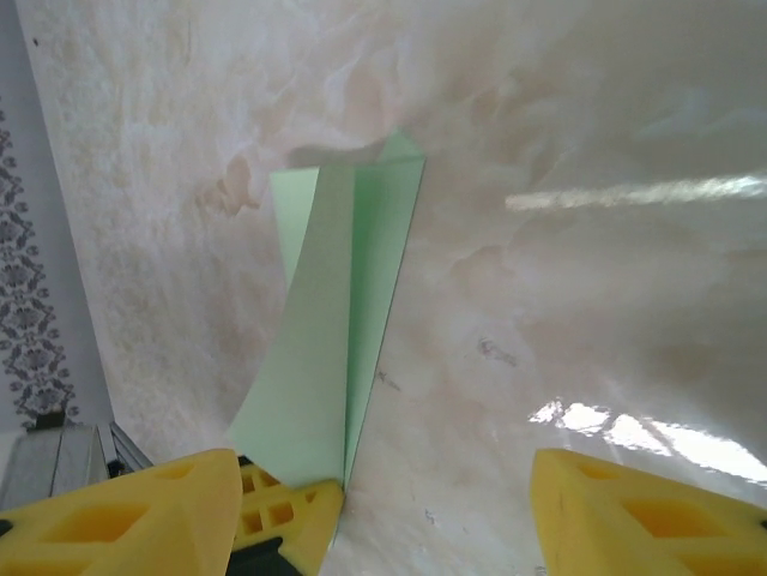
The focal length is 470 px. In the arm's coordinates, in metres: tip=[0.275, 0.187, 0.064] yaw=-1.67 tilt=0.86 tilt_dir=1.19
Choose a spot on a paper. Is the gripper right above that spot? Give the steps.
Paper: pixel (344, 216)
Where the gripper would land: (538, 388)
Gap right in the image ≈ -0.074 m
Gap up in the image ≈ 0.043 m
Image right, in the arm's axes = (cos(yaw), sin(yaw)) = (cos(-1.67), sin(-1.67)) = (-0.099, -0.995)
Image up, in the arm's axes = (-sin(yaw), cos(yaw)) = (0.995, -0.099)
Move = gap right × image right + gap up × image up = -0.074 × (-0.099, -0.995) + 0.043 × (0.995, -0.099) = (0.050, 0.069) m
New position = tip + move = (0.275, 0.187) + (0.050, 0.069) = (0.325, 0.256) m
Length of the move = √(0.050² + 0.069²) = 0.085 m
Lined up (within 0.02 m)? 0.085 ≥ 0.02, so no
